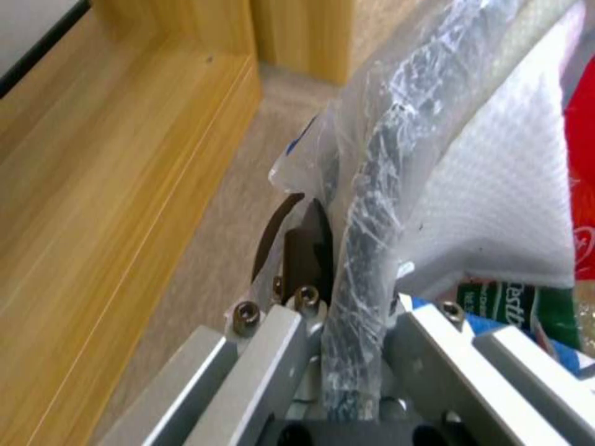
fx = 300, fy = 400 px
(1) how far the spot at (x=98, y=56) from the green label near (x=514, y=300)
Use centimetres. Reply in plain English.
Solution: The actual distance between the spot at (x=98, y=56) and the green label near (x=514, y=300) is close to 67.1 cm.
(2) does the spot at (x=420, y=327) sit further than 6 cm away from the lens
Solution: Yes.
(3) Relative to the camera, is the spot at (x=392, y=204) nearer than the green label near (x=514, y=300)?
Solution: Yes.
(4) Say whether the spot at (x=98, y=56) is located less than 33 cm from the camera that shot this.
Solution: No.
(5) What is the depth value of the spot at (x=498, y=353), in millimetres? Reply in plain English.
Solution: Measured from the camera, the spot at (x=498, y=353) is 78 mm away.
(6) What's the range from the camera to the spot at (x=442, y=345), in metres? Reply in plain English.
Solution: The camera sees the spot at (x=442, y=345) at a depth of 0.079 m.
